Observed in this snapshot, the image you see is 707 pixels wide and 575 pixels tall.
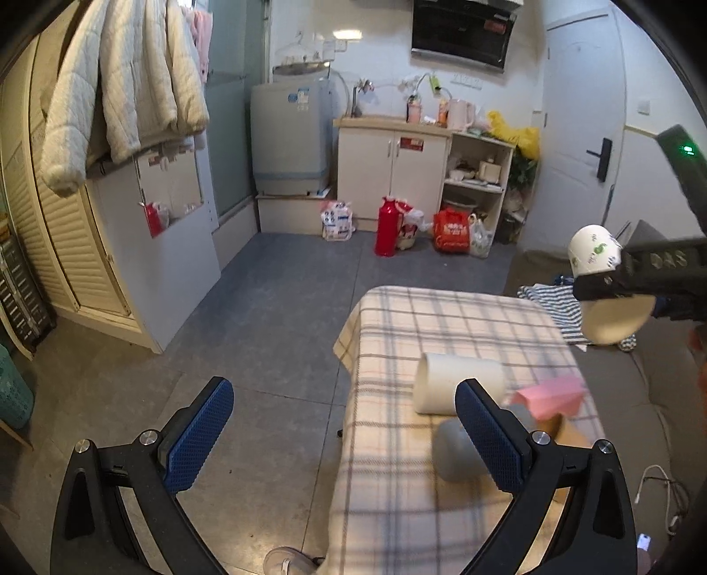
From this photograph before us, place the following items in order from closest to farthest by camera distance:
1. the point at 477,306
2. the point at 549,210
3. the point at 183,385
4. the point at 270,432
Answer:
the point at 477,306
the point at 270,432
the point at 183,385
the point at 549,210

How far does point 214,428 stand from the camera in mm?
86

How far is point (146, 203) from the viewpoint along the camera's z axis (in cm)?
77.8

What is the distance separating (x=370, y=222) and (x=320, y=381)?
126.8 centimetres

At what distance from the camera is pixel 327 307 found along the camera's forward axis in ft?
4.097

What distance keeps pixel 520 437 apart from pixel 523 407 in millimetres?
227

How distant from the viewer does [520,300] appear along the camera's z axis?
0.481m

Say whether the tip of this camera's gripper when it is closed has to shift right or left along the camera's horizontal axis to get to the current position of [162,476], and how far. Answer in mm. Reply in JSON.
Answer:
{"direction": "left", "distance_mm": 50}

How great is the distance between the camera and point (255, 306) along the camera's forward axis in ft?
4.074

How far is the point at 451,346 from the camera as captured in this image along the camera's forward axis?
388 millimetres

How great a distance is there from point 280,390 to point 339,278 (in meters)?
0.718

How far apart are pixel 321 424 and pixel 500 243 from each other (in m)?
1.953

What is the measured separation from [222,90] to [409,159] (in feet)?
4.040

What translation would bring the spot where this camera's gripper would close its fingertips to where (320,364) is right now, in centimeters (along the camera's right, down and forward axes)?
(-8.6, 19.5, 86.3)

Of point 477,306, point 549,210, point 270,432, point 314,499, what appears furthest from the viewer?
point 549,210

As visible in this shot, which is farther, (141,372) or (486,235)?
(486,235)

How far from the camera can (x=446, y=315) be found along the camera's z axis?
443 mm

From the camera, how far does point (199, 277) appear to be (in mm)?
1219

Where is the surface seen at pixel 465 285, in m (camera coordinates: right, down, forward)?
(0.681, -0.094, 1.418)

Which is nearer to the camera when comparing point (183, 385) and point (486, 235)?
point (183, 385)

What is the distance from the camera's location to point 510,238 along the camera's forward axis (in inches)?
74.91

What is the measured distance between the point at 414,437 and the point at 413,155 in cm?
168.7

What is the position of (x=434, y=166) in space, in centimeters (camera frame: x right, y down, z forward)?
(58.5, -88.1, 153.0)

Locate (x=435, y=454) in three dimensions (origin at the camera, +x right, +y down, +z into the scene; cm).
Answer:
(9.5, 15.7, 24.0)

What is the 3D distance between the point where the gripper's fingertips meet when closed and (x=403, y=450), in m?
0.197

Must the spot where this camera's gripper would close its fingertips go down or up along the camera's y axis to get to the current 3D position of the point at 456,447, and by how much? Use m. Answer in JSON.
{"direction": "down", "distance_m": 0.097}

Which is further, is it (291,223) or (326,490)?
(291,223)
